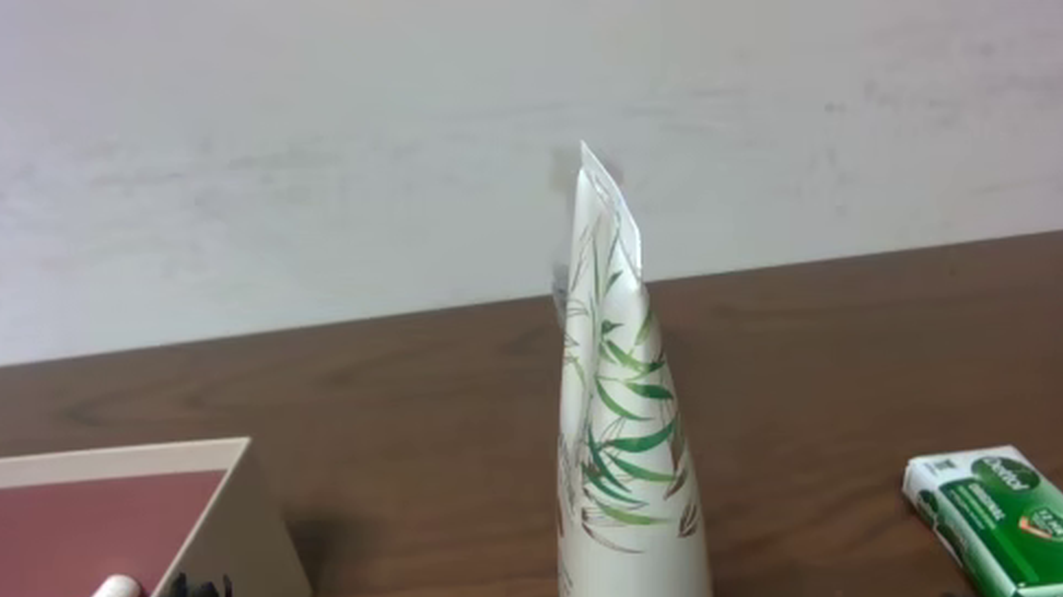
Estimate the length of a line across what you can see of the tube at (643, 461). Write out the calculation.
Actual size: about 3.3 cm
Endpoints: (559, 468), (692, 458)
Size in the image = sqrt((692 - 559)^2 + (468 - 458)^2) = 133 px
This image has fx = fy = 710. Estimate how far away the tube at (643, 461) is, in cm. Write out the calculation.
Distance = focal length * actual size / size in the image = 710 * 3.3 / 133 = 17.6 cm
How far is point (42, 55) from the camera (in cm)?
48.3
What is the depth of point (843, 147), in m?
0.560
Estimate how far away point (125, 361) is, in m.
0.582
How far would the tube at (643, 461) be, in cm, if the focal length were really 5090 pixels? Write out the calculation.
Distance = focal length * actual size / size in the image = 5090 * 3.3 / 133 = 126.3 cm
